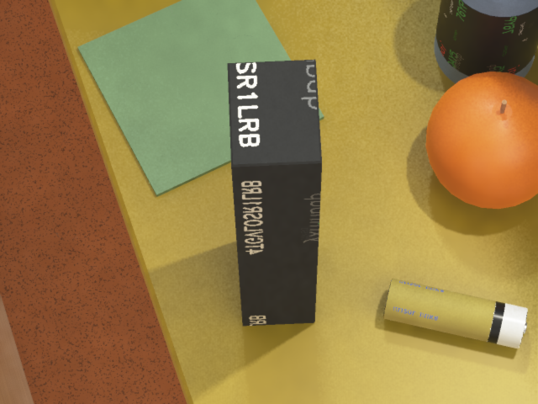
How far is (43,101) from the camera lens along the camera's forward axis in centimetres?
177.6

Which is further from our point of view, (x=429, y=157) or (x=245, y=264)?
(x=429, y=157)

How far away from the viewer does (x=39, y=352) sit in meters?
1.665

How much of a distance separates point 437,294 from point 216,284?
0.115 m

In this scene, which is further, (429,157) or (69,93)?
(69,93)

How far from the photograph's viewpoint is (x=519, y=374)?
854 mm

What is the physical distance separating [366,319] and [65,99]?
0.962 meters

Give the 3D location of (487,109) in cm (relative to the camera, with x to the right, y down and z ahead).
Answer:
(10.9, -4.6, 84.2)

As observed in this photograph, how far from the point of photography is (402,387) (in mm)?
851

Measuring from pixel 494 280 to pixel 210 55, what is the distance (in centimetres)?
19.8

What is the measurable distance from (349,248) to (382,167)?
50 mm

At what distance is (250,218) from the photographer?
0.738 m

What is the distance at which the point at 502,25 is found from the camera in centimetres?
85.1

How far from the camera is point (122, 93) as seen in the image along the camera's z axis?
3.007 ft

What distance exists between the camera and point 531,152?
84.0 cm

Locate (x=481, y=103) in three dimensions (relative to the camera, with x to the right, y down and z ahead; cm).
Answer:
(10.6, -4.9, 84.4)

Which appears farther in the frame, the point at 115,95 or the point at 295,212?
the point at 115,95
